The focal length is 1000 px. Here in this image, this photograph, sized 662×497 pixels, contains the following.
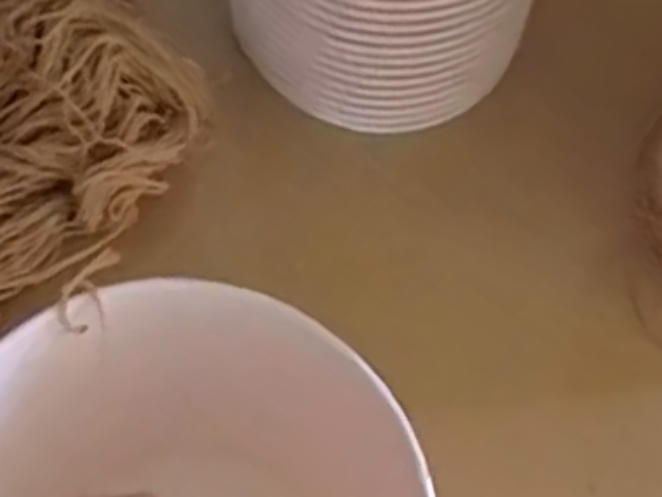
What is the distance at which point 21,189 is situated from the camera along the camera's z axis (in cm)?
45.8

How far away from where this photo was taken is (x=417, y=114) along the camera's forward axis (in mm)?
514

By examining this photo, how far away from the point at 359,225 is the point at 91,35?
0.581 feet

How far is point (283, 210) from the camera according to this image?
0.542 m

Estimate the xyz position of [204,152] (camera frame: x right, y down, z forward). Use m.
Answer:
(-0.066, -0.050, 0.522)

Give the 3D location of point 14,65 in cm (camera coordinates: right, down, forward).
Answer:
(-14.9, -8.6, 46.8)

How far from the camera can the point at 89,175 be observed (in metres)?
0.456

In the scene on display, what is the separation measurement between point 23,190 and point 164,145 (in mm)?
70

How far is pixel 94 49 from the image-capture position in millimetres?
462

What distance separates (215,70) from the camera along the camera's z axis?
1.746ft

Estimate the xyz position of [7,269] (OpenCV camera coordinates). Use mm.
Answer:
(-149, 10, 457)

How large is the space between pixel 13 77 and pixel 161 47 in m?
0.073

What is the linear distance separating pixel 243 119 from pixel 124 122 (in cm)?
7.3

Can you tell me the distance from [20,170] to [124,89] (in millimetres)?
62

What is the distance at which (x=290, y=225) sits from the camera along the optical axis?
0.543 m

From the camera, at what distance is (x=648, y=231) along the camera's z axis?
19.89 inches

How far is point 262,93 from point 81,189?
0.127 meters

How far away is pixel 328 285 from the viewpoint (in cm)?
55.2
